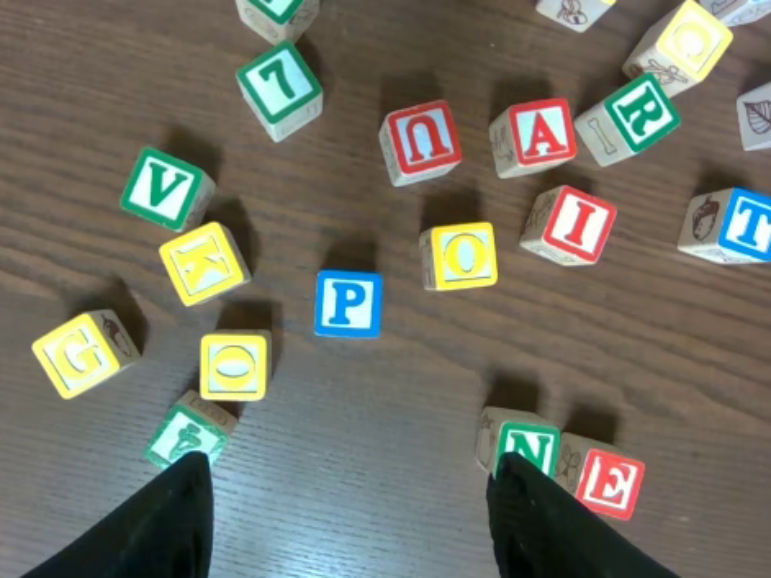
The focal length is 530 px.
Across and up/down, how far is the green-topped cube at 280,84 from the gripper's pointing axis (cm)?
The in-plane displacement from the gripper axis to the green-topped cube at 280,84 amounts to 3.0 centimeters left and 5.2 centimeters up.
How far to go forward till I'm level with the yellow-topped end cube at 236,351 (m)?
0.136 meters along the approach axis.
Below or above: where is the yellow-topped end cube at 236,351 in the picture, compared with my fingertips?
In the picture, the yellow-topped end cube at 236,351 is above the fingertips.
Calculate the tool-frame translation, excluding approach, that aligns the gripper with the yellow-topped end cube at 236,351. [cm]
The gripper should go 5.0 centimeters left and 5.7 centimeters down.
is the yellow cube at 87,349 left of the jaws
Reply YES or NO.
YES
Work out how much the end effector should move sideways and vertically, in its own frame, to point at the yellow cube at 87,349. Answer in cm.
To line the gripper up with the yellow cube at 87,349 in its own frame, it should move 11.6 centimeters left and 5.5 centimeters down.
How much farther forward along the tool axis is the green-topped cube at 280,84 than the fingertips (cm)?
18.8 centimeters forward.
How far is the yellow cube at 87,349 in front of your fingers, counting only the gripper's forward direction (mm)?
132 millimeters ahead.
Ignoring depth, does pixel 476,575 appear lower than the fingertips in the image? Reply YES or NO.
YES.
